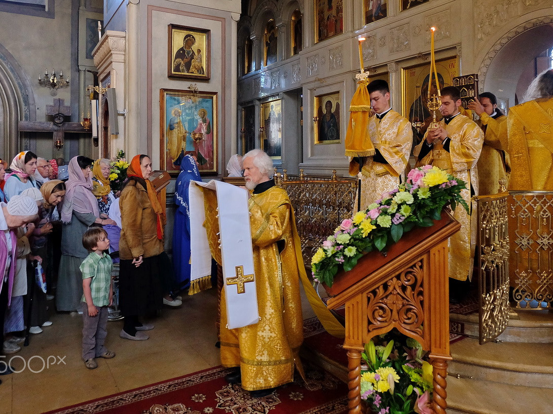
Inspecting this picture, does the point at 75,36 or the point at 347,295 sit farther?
the point at 75,36

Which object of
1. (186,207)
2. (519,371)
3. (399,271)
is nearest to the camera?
(399,271)

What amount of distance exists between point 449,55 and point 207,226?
21.1ft

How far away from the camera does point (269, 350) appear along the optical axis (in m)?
3.12

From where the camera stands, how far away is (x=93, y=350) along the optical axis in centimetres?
380

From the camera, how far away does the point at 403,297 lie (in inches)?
94.1

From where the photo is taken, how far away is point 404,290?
2443 mm

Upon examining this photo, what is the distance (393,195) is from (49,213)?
4350mm

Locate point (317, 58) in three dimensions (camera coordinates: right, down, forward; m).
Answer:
(0.99, -3.64, 10.91)

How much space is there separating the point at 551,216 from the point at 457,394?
174 centimetres

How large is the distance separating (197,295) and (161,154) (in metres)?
2.16

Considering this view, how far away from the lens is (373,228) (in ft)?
7.67

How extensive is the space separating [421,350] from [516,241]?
5.66ft

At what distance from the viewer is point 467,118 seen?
400cm

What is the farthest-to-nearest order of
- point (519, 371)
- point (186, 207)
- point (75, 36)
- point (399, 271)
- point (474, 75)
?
point (75, 36)
point (186, 207)
point (474, 75)
point (519, 371)
point (399, 271)

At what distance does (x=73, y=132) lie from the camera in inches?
449

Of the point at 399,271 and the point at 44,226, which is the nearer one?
the point at 399,271

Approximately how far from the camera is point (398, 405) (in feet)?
8.25

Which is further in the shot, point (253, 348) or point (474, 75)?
point (474, 75)

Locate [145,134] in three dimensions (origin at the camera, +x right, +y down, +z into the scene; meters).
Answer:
(-1.91, -1.06, 6.51)

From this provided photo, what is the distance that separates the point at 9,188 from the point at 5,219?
1.55m

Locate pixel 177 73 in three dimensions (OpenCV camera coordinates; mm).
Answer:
(-1485, -2007, 6689)

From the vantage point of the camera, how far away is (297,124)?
41.2 ft
